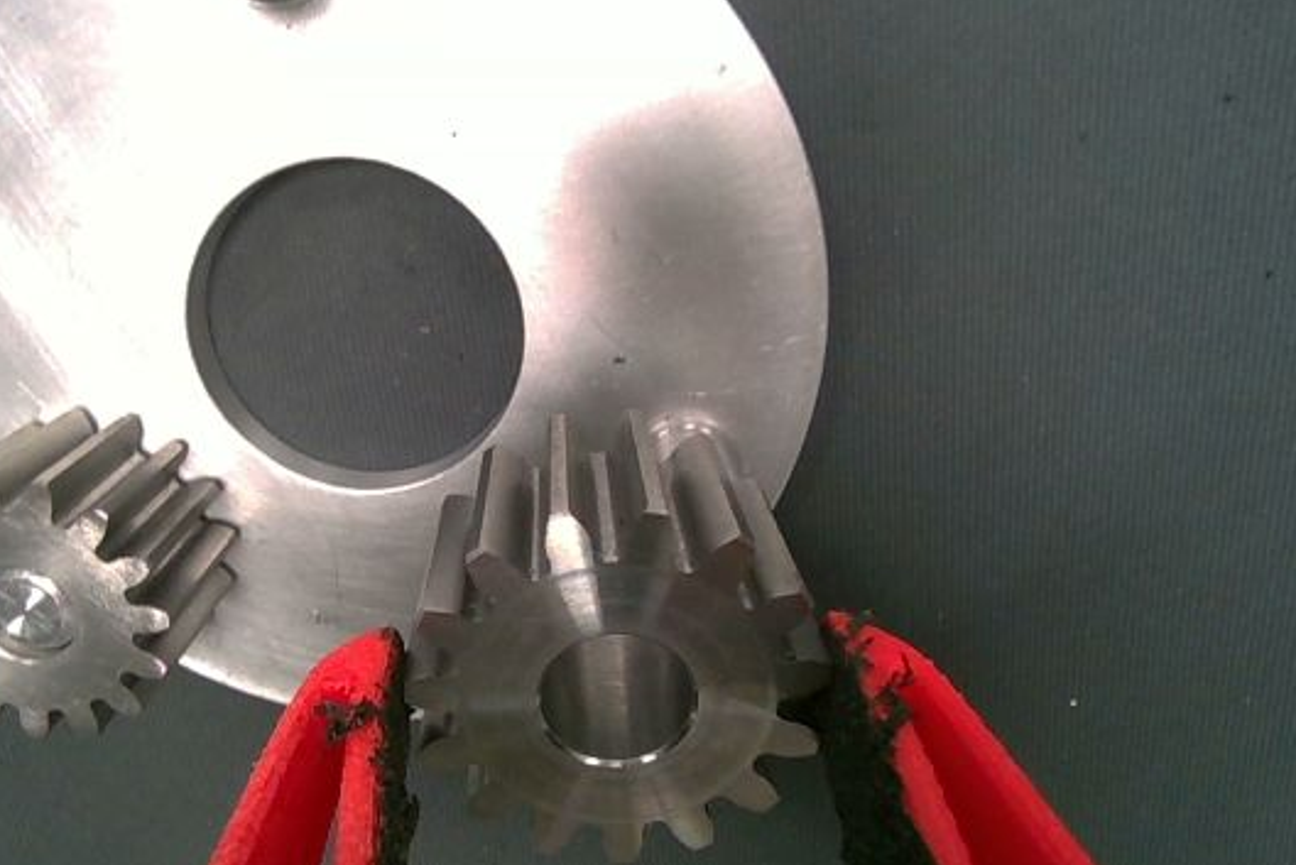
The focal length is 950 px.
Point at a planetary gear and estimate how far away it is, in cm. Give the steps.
Location: (618, 679)
Edges: (419, 601), (829, 673)
Apparent span = sqrt((829 - 419)**2 + (673 - 601)**2) = 416 px
Real span ~ 3.9 cm
Depth = focal length * real span / apparent span = 950 * 3.9 / 416 = 8.9 cm
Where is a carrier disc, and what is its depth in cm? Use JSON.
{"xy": [474, 94], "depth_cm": 12.5}
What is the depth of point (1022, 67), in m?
0.125
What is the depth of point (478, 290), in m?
0.139
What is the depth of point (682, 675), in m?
0.091
